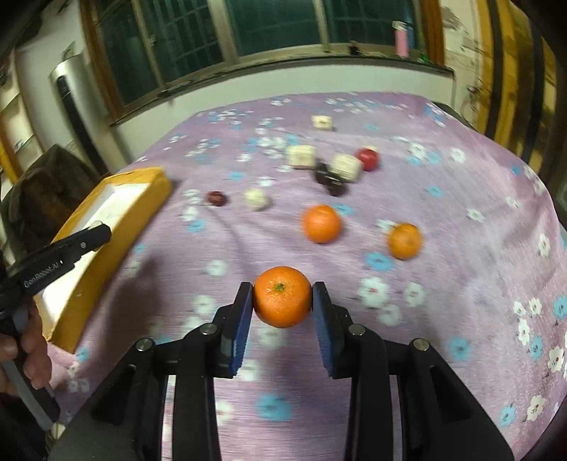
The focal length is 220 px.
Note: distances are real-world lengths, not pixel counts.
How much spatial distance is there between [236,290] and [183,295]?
0.052 m

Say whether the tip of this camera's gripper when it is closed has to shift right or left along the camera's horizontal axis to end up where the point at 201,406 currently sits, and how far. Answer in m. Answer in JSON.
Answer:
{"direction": "left", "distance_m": 0.022}

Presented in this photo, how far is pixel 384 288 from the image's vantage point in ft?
0.484

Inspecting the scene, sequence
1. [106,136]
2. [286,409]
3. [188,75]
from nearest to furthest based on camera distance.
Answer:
1. [286,409]
2. [188,75]
3. [106,136]

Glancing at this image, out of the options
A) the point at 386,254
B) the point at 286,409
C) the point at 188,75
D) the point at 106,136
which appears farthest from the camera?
the point at 106,136

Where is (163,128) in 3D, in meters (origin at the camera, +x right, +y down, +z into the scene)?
(-0.916, -0.825, 1.389)

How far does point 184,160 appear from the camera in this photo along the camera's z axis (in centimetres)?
38.1

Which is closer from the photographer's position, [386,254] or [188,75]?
[386,254]

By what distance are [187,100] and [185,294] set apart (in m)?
1.508

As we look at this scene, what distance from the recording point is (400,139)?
27.8 centimetres

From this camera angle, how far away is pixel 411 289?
0.140m

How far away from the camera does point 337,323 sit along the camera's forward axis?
77 millimetres

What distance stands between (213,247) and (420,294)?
0.188 m

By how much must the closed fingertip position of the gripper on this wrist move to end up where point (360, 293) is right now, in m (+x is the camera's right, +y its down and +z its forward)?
(0.058, 0.007, 0.021)

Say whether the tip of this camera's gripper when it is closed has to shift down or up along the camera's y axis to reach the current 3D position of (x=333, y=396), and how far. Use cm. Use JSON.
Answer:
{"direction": "down", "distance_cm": 6.2}

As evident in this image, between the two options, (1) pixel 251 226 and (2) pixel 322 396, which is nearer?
(2) pixel 322 396

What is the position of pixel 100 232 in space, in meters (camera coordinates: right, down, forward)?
(-0.158, -0.001, 0.143)

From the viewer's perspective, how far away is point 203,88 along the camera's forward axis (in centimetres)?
111.9

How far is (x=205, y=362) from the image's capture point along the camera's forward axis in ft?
0.189

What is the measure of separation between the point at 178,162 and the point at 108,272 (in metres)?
0.260

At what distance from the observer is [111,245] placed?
21.0cm

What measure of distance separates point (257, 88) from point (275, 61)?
0.206 meters

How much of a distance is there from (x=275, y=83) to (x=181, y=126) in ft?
2.474

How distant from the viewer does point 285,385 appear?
11.3cm

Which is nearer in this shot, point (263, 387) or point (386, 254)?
point (263, 387)

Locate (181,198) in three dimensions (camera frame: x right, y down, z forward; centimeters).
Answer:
(-14.1, -5.0, 28.4)

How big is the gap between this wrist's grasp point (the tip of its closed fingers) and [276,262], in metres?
0.056
